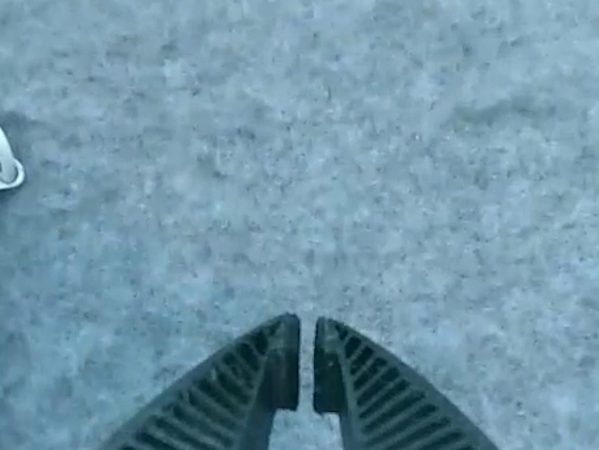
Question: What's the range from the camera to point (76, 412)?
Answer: 15.8 cm.

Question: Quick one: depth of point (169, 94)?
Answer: 18.4 cm.

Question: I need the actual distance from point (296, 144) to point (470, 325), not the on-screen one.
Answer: 7.1 cm.

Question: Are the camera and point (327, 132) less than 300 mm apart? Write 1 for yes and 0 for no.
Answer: 1

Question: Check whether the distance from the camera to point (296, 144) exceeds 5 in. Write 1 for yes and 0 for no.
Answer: 1

